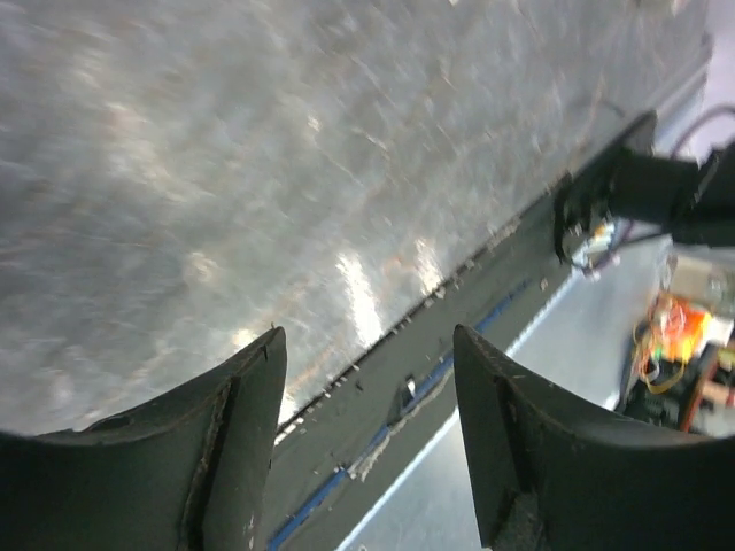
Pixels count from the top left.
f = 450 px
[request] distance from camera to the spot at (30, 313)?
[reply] 128mm
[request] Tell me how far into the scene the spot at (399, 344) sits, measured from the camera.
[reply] 266mm
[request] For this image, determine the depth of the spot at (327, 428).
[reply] 242mm
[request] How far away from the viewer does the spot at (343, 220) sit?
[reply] 204mm
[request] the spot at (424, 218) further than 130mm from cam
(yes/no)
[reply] yes
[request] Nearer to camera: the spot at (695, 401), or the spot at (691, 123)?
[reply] the spot at (691, 123)
